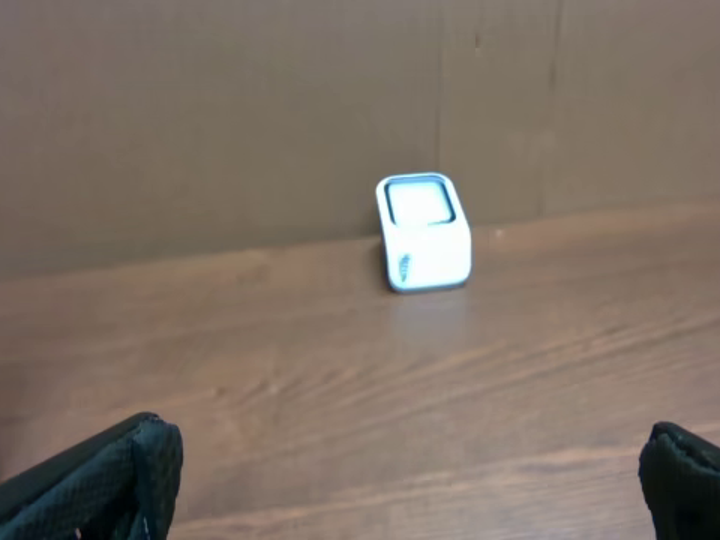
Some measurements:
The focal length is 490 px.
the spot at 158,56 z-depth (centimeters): 54.0
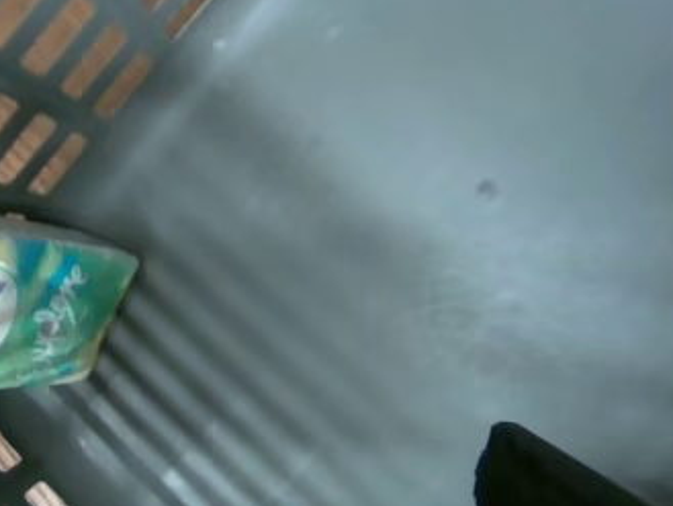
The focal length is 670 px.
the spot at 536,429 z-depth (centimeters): 24.1
